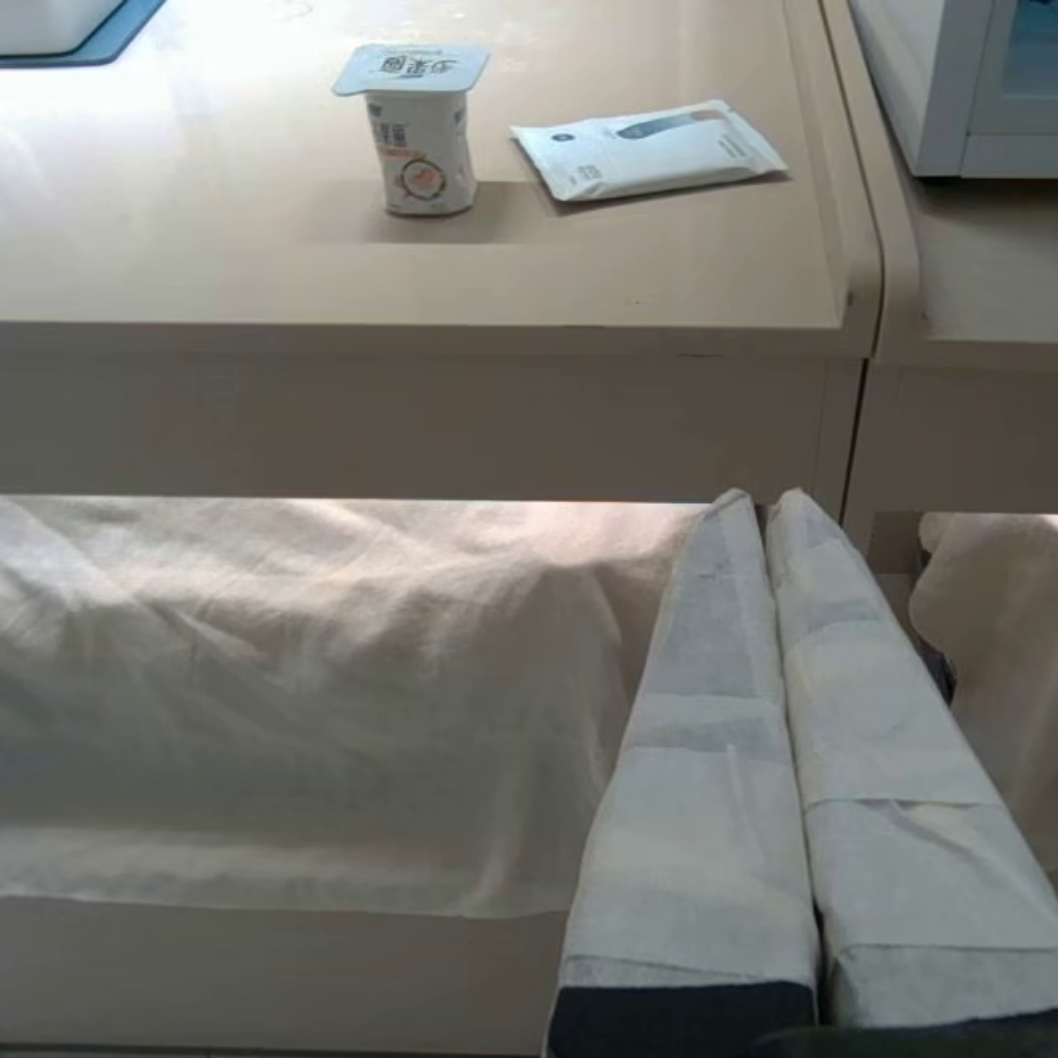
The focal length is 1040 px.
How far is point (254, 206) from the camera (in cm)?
50.3
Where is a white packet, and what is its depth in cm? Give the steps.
Pixel: (676, 148)
Endpoints: (536, 166), (761, 136)
Size in pixels = sqrt((761 - 536)^2 + (166 - 136)^2) = 227 px
Real size: about 12.2 cm
Distance = focal length * real size / size in pixels = 1040 * 12.2 / 227 = 55.9 cm
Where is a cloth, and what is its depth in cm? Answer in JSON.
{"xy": [207, 703], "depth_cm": 77.7}
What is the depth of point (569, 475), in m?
0.487
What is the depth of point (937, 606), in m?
0.817
